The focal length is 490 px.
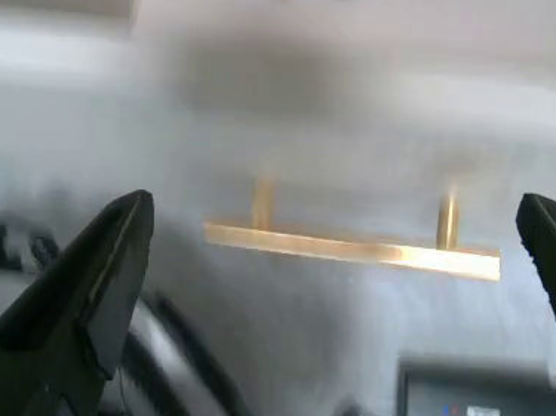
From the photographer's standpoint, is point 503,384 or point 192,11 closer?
point 192,11

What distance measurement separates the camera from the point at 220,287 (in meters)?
0.72

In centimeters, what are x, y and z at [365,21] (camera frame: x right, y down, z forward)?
(6.3, -13.4, 34.8)

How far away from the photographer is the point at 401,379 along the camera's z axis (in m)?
0.69

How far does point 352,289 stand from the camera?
705 mm

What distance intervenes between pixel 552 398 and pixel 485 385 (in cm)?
9.4

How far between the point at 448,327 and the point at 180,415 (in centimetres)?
42.6

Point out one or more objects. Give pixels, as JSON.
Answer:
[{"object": "gold drawer handle", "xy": [349, 253]}]

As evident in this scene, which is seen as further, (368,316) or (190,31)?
(368,316)

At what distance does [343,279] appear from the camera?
2.318 ft

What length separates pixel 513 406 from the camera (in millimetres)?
666

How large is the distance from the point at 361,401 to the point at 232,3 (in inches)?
22.56

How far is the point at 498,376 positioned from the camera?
677mm

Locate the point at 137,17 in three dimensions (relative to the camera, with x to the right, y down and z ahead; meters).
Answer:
(-0.101, -0.138, 0.358)

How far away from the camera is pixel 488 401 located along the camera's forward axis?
671 mm

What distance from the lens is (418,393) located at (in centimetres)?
68.1

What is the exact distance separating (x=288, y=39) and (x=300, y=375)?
1.684ft
